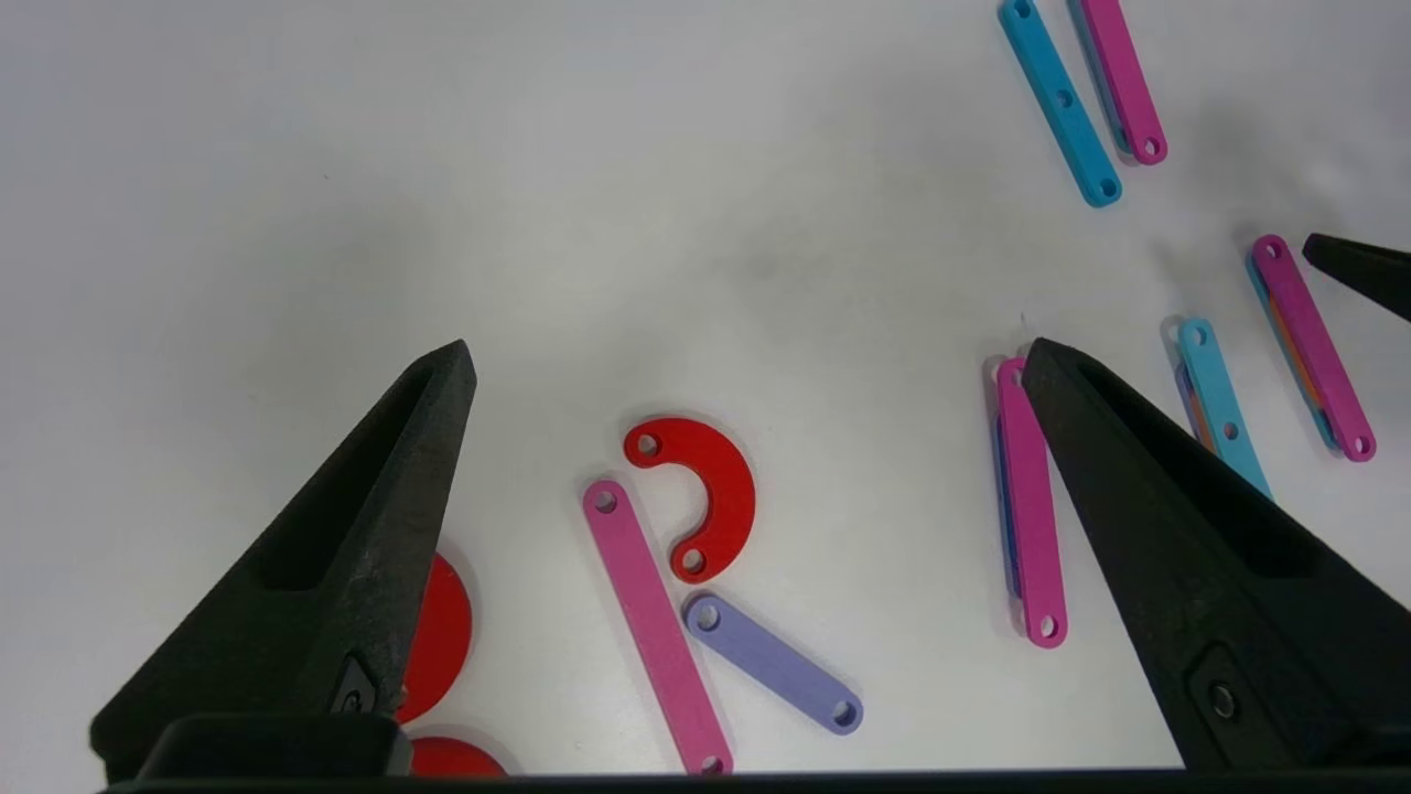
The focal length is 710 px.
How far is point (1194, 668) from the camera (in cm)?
8.4
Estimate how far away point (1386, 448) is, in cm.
38.6
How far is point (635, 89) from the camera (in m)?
0.317
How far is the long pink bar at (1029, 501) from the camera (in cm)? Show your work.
Actual size ≈ 13.1 cm
Edge pixels: (1012, 358), (1048, 647)
Size in the image = √((1048 − 1012)² + (647 − 358)²) = 291 px
Depth = focal length × actual size ÷ size in the image = 710 × 13.1 ÷ 291 = 32.0 cm
